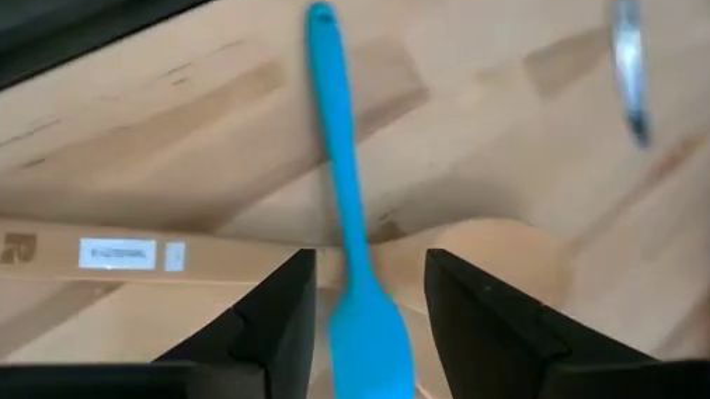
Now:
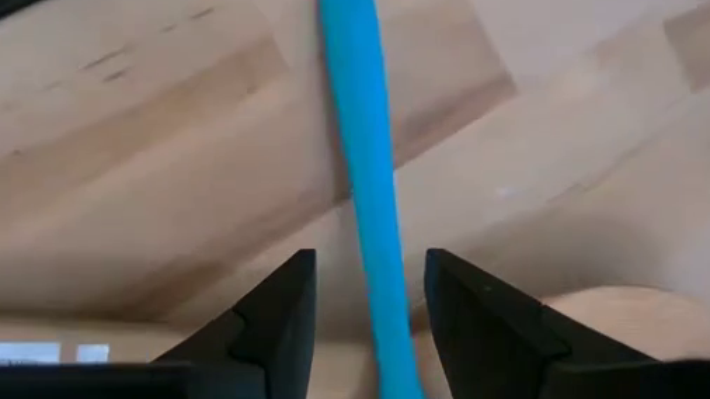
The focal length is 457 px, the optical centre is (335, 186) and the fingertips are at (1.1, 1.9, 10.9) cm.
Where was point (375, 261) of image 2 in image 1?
[346, 203]
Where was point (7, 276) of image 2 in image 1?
[116, 204]
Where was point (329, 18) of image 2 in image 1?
[314, 50]
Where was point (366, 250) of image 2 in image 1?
[341, 196]
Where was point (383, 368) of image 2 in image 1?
[351, 264]
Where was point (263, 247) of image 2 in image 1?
[271, 191]
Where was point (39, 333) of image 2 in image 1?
[142, 235]
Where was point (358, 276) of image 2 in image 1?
[333, 211]
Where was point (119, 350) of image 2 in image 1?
[190, 248]
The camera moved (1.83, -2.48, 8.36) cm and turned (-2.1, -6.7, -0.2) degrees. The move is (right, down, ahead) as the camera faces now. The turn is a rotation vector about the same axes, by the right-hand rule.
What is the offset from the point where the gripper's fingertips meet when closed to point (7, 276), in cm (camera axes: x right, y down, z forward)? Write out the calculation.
Same point in image 1: (116, 204)
Lens distortion: small
Without the rotation = (116, 204) rotated by (2.1, 6.7, 0.2) degrees = (179, 186)
Parallax in x = 179 - 7 = 172 px
Pixels from centre = 179 - 335 = -156 px
Depth = (focal length · move right - pixels from centre · move ahead) / parallax = (457 · 1.83 - (-156) · 8.36) / 172 = (836.31 - (-1304.16)) / 172 = 2140.47 / 172 = 12.4 cm
Right of the camera = (x - centre x) · depth / focal length = (7 - 335) · 12.4 / 457 = -8.9 cm
Down from the camera = (y - centre y) · depth / focal length = (276 - 186) · 12.4 / 457 = 2.4 cm
Offset = (right, down, depth) - fingertips = (-8.9, 2.4, 12.4) - (1.1, 1.9, 10.9) = (-10.0, 0.5, 1.5) cm
If I closed now, would that point be between the fingertips? no
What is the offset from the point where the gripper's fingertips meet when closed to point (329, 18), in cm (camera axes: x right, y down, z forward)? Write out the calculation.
Same point in image 1: (314, 50)
Lens distortion: small
Without the rotation = (314, 50) rotated by (2.1, 6.7, 0.2) degrees = (368, 31)
Parallax in x = 368 - 329 = 39 px
Pixels from centre = 368 - 335 = 33 px
Depth = (focal length · move right - pixels from centre · move ahead) / parallax = (457 · 1.83 - 33 · 8.36) / 39 = (836.31 - 275.88) / 39 = 560.43 / 39 = 14.4 cm
Right of the camera = (x - centre x) · depth / focal length = (329 - 335) · 14.4 / 457 = -0.2 cm
Down from the camera = (y - centre y) · depth / focal length = (18 - 186) · 14.4 / 457 = -5.3 cm
Offset = (right, down, depth) - fingertips = (-0.2, -5.3, 14.4) - (1.1, 1.9, 10.9) = (-1.3, -7.2, 3.5) cm
If I closed now, would that point be between the fingertips? no
